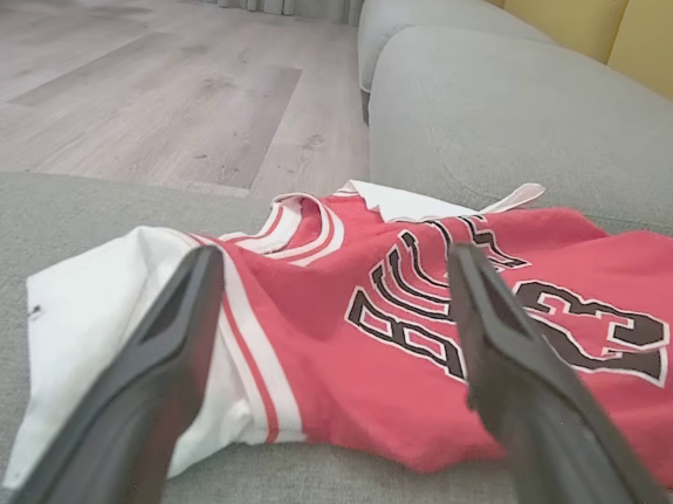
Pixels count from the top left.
The z-distance from the camera to the garment @ (597, 270) is 14 inches.
Measured from the camera, the farther of pixel (231, 130) and pixel (345, 441) is pixel (231, 130).
Pixel (507, 35) appears at a camera distance of 59 inches.
